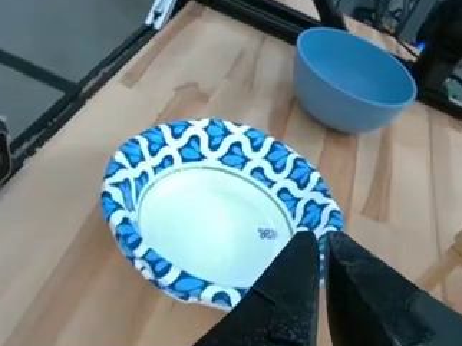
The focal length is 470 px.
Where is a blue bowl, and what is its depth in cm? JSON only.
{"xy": [339, 71], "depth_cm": 59.2}
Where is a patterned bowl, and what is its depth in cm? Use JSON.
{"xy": [211, 191], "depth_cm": 40.2}
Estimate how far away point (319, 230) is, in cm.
37.1
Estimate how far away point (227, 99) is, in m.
0.521
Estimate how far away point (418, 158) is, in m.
0.579
